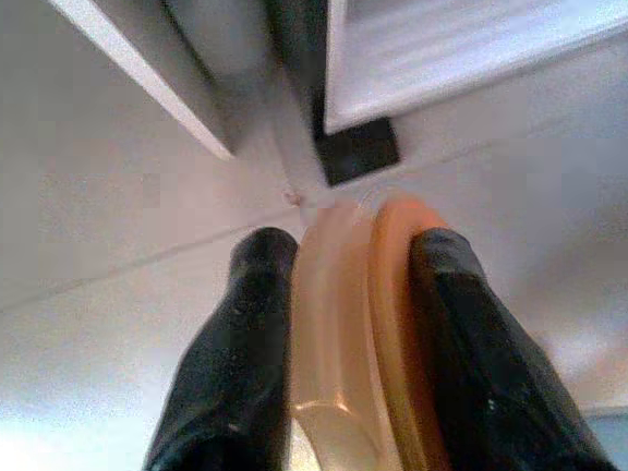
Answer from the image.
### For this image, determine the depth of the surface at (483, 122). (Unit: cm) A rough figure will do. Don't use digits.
Sixty-six centimetres

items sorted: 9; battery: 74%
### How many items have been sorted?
9 items have been sorted.

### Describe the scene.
Two dark gripper fingers reach in from the bottom of the view, with a translucent, orange-tinted object between them. Below is a pale tiled floor with thin dark seams. Near the top are a pale flat-edged panel, a grey-white surface and a black block-like part.

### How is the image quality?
The image is grainy and somewhat blurry, with a bright patch at the lower left.

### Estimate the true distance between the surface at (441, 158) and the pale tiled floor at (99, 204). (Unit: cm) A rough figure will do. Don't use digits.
Fifty-two centimetres

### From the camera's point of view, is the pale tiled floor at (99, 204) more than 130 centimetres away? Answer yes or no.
No

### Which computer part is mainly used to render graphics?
The GPU

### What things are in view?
Dark gripper fingers, a translucent orange-tinted object, pale tiles, pale panels, a black block-like part

